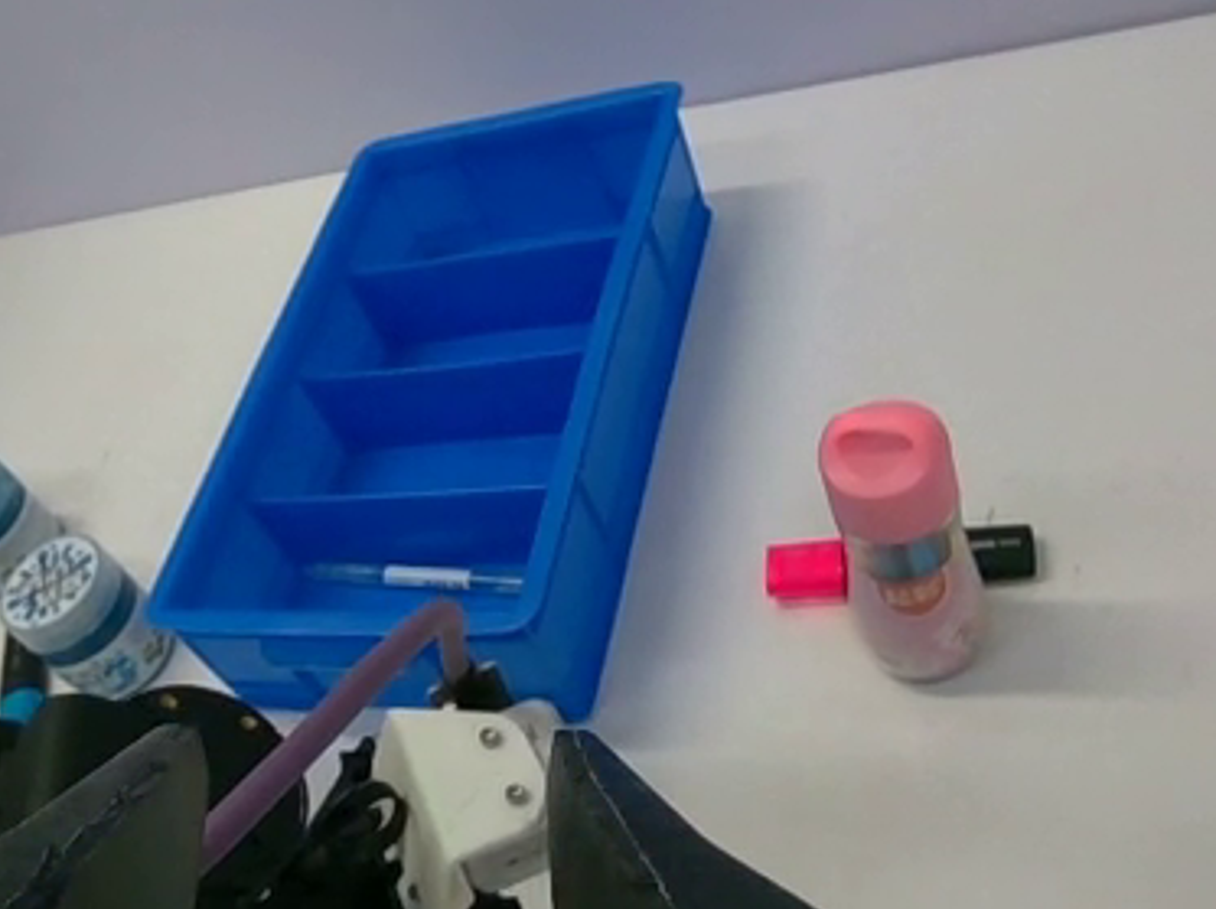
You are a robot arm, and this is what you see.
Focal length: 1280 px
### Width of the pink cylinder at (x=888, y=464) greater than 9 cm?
No

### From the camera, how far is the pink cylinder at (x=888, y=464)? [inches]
Relative to the camera, the pink cylinder at (x=888, y=464) sits at a depth of 16.4 in.

